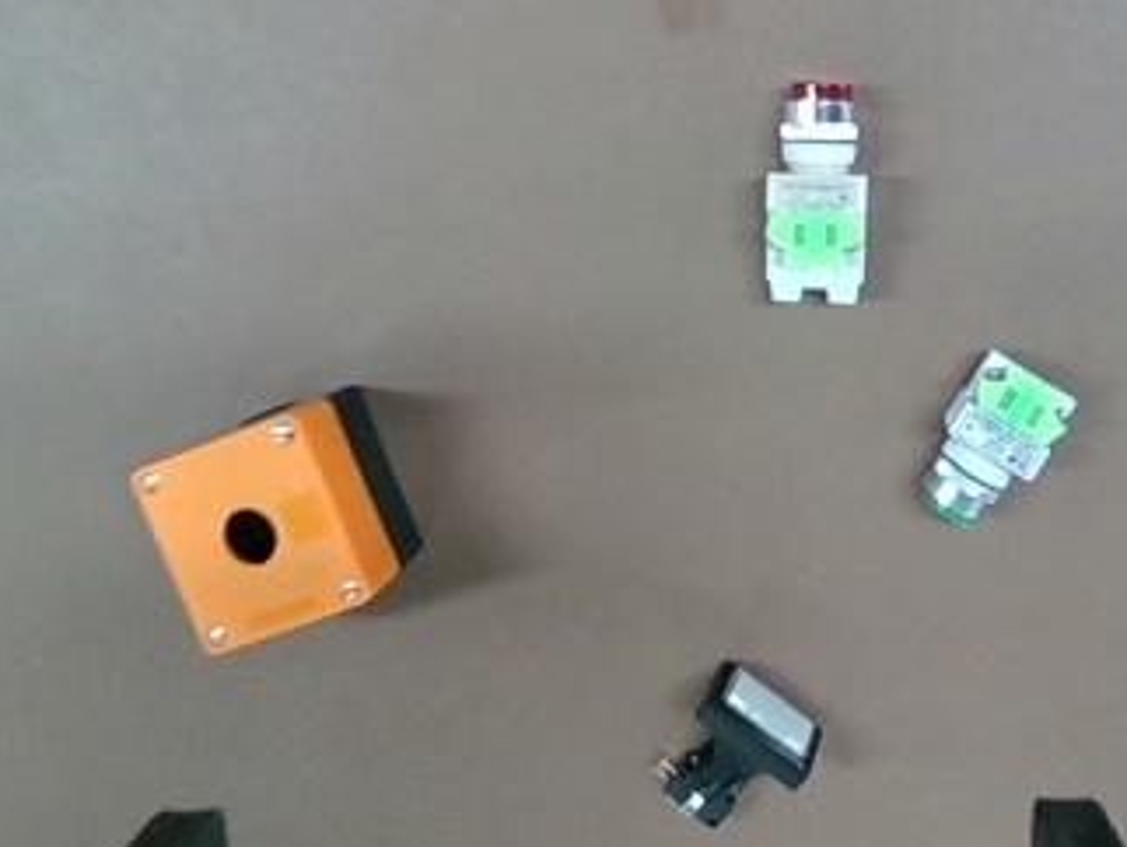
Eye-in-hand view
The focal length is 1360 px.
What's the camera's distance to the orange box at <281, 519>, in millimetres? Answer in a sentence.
The orange box at <281, 519> has a depth from the camera of 503 millimetres.
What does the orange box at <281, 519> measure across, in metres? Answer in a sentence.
From the image, the width of the orange box at <281, 519> is estimated at 0.090 metres.
